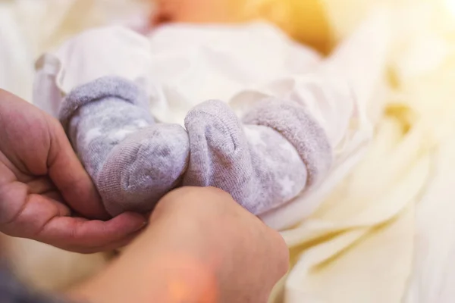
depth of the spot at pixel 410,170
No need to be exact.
It's roughly 47 cm from the lens.
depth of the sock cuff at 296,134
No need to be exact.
It's roughly 42 cm from the lens.
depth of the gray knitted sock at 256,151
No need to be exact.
It's roughly 40 cm from the lens.
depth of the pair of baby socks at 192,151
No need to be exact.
It's roughly 37 cm from the lens.
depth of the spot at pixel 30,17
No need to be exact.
It's roughly 58 cm from the lens.
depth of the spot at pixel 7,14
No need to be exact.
It's roughly 56 cm from the lens.
